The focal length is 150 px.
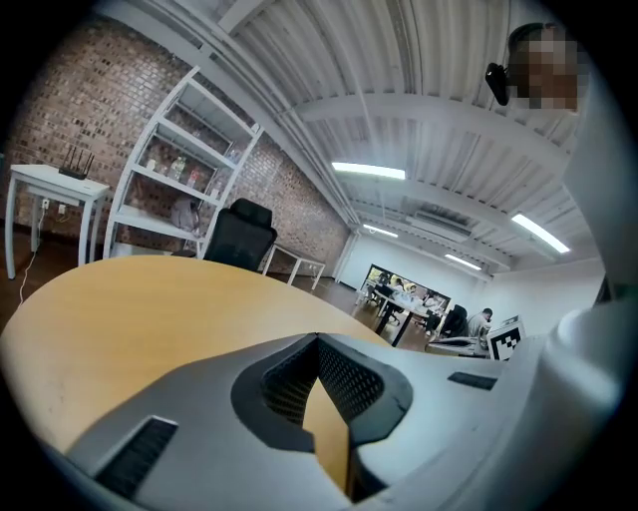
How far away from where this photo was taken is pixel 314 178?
287.3 cm

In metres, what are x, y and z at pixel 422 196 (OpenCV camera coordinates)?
(1.747, -0.979, 2.100)

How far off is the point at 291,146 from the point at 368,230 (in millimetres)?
3284

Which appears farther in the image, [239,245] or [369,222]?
[369,222]

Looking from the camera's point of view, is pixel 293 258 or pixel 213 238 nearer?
pixel 213 238

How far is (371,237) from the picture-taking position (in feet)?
15.306

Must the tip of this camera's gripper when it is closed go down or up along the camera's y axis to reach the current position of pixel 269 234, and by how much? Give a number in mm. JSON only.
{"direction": "up", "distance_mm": 214}

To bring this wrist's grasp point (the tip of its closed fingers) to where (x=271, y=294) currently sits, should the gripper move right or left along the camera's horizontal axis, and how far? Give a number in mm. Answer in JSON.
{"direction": "left", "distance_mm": 174}

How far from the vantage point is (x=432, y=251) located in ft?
12.243

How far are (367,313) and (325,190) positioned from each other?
2.937m

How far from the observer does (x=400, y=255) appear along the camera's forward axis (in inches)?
167.12

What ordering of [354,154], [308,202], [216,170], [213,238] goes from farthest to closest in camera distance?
[308,202] → [354,154] → [216,170] → [213,238]

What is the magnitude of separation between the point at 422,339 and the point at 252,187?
167.69 inches

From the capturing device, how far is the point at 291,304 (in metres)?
0.538

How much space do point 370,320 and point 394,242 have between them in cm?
257.6

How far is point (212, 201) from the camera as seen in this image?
3.858ft

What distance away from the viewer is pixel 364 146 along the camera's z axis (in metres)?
1.983

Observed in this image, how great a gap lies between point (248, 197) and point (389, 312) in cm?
259.7

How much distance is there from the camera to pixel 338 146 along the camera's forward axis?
7.318 ft

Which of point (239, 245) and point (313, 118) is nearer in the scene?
point (239, 245)

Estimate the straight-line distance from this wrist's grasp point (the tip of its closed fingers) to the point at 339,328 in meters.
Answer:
0.455

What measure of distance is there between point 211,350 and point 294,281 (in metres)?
3.065

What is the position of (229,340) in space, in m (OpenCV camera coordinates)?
(-0.171, 0.169, 0.251)

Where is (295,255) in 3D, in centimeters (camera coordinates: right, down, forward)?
(-34.3, 1.1, 247.2)

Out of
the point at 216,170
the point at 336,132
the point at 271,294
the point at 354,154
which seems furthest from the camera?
the point at 354,154

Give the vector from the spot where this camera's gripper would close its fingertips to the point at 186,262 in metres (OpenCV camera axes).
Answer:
(-0.452, -0.027, 0.315)

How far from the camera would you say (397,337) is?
193.3cm
